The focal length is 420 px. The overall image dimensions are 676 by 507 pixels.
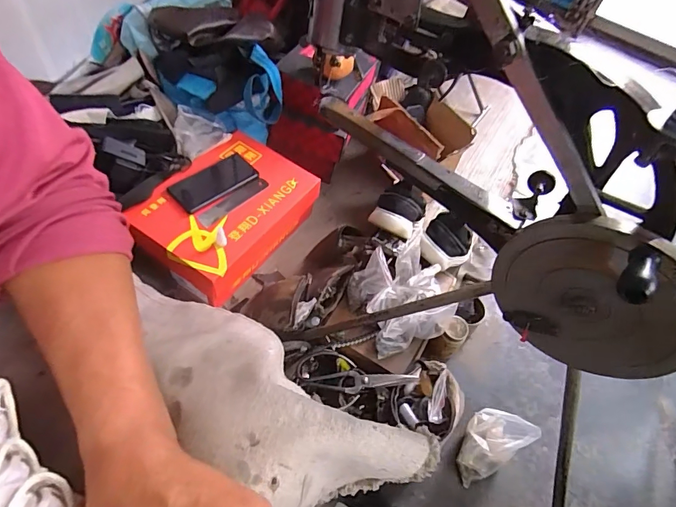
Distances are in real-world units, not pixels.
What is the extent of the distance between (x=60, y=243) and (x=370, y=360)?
1.681ft

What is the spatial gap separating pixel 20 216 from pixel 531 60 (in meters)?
0.366

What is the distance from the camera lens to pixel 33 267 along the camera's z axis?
0.269 metres

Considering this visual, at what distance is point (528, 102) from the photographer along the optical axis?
1.086 ft

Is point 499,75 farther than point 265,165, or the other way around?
point 265,165

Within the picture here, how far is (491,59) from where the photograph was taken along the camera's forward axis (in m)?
0.317

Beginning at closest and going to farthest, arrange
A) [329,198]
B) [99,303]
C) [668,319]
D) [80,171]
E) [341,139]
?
[99,303] → [80,171] → [668,319] → [341,139] → [329,198]

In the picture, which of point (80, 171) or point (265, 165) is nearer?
point (80, 171)

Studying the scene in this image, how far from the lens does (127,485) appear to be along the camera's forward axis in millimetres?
202

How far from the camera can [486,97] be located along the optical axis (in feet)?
4.213

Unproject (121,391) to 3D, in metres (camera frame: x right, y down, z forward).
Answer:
(-0.124, 0.079, 0.243)

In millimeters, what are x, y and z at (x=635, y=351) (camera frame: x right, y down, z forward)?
(258, 85, 368)

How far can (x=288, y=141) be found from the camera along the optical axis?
0.909 m

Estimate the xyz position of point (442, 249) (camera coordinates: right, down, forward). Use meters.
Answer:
(0.189, -0.006, 0.765)

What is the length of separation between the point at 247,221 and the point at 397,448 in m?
0.519

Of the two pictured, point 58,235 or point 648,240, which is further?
point 648,240

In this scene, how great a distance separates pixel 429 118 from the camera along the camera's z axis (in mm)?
914

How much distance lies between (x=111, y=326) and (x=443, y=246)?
60.1cm

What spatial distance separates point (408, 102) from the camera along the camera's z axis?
955mm

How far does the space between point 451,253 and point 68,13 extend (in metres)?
0.823

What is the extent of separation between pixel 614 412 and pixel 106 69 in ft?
3.760

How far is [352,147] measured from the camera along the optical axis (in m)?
1.039

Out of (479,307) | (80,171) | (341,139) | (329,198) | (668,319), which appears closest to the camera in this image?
(80,171)
